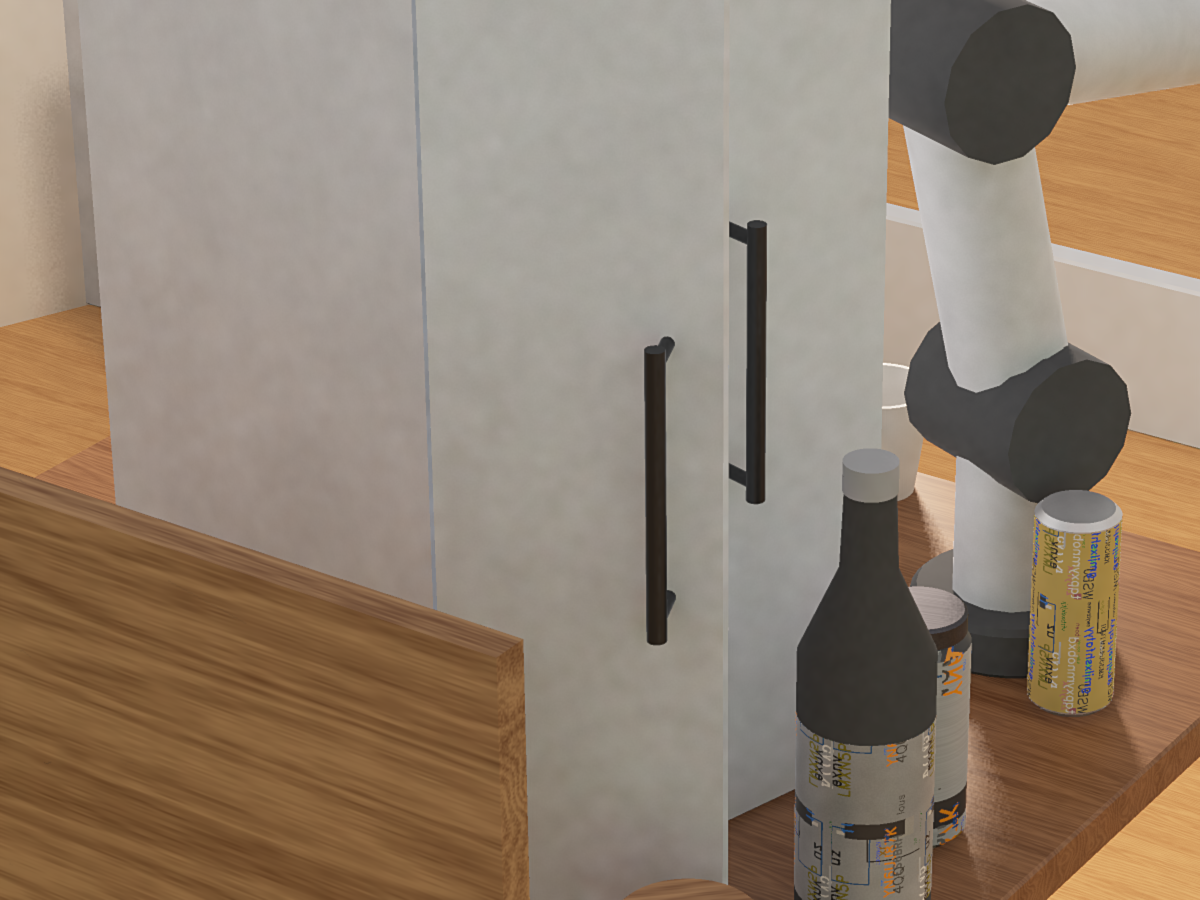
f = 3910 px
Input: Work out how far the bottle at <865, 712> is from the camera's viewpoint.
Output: approx. 2.08 m
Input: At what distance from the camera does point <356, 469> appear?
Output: approx. 2.12 m
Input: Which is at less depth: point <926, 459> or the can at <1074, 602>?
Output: the can at <1074, 602>
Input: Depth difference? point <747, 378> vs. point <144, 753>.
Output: approx. 0.29 m
